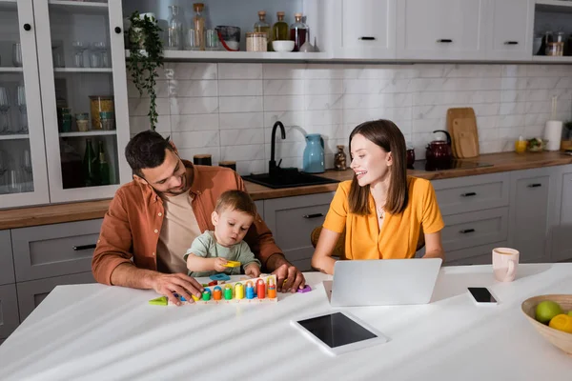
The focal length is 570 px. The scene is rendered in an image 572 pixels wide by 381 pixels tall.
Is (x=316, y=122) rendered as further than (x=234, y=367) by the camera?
Yes

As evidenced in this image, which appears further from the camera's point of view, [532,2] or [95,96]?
[532,2]

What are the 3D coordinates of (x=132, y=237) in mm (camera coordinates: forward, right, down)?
(2031, -550, 170)

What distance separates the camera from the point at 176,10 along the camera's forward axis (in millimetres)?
3240

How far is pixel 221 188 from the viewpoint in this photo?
2168 millimetres

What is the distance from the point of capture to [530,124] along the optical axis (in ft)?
15.8

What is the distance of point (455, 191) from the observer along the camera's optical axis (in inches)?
146

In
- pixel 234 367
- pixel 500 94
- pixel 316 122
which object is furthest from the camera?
pixel 500 94

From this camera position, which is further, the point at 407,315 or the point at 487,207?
the point at 487,207

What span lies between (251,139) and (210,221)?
5.21 feet

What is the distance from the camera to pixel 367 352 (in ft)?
4.23

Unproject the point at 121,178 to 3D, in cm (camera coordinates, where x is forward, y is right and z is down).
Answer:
(298, -87, -6)

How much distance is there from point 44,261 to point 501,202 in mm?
2945

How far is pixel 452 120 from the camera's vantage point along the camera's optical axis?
436 cm

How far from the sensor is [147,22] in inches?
116

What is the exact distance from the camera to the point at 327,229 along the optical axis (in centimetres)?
211

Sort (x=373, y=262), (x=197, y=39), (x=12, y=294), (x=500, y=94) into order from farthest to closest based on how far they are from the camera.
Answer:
(x=500, y=94) > (x=197, y=39) > (x=12, y=294) > (x=373, y=262)

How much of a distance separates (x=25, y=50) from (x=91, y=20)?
37cm

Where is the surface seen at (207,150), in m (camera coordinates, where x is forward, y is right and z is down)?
(3.53, -0.49, -0.25)

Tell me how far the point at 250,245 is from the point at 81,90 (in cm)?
137

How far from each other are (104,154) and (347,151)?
1.72m

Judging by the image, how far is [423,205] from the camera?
2072 mm

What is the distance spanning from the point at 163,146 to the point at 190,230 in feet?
1.19
